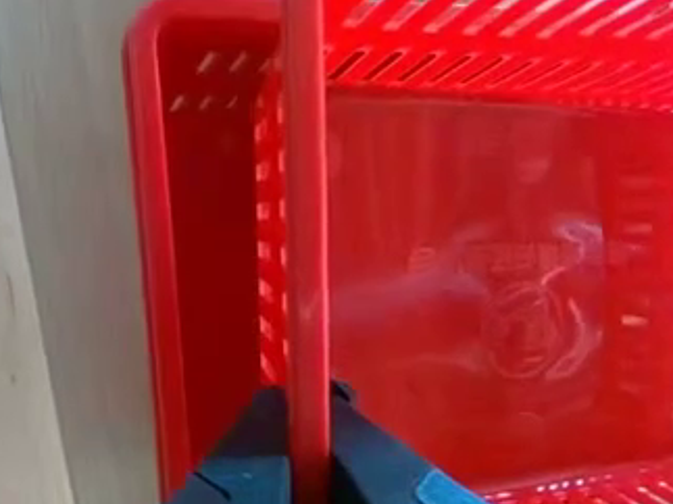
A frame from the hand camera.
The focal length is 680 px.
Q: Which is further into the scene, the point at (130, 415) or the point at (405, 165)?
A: The point at (130, 415)
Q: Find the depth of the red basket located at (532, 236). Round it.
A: Roughly 9 inches
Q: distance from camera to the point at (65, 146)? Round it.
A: Roughly 12 inches
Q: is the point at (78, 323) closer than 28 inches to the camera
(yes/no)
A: Yes
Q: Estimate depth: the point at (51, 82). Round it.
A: Roughly 12 inches
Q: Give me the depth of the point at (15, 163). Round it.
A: Roughly 12 inches
